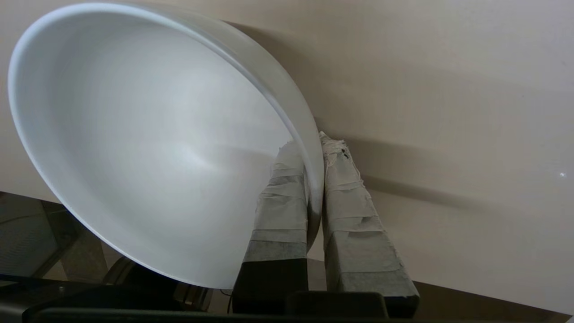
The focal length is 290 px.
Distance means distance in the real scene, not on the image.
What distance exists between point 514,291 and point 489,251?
48mm

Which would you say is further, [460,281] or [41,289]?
[41,289]

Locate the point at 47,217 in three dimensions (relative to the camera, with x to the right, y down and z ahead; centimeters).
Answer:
(-112.0, 25.1, 131.6)

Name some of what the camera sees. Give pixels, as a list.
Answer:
- dish (148,143)

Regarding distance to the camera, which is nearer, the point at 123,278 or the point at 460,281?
the point at 460,281

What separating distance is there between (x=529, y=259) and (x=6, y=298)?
2.015 ft

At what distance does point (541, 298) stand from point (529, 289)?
15mm

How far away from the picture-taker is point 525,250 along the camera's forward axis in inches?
7.18

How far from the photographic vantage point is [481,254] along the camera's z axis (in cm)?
18.9

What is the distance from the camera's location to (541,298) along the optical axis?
20.4cm

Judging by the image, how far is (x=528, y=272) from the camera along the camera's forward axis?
191 millimetres

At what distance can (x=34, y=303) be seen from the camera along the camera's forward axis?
1.337 feet

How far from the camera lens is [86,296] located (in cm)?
43.3

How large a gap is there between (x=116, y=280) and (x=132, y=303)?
0.07 meters

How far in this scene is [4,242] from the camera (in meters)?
1.12

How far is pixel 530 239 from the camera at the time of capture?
17.7 centimetres

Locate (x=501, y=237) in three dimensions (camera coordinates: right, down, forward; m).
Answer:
(0.134, 0.047, 0.180)
